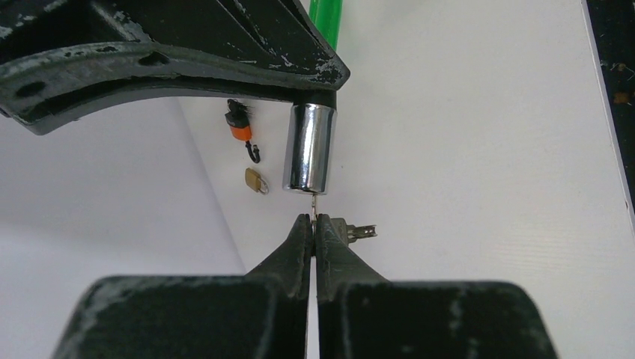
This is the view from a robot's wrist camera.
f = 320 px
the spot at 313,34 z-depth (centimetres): 14
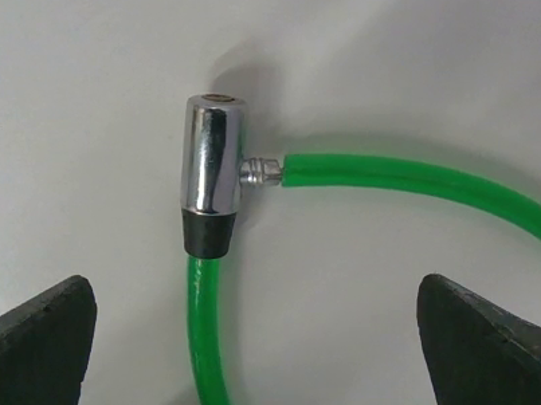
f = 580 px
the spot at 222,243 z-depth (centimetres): 21
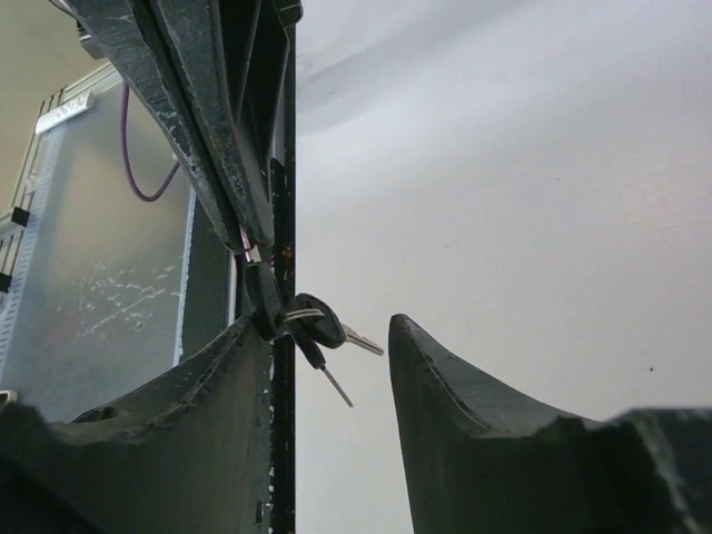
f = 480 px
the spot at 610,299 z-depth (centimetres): 35
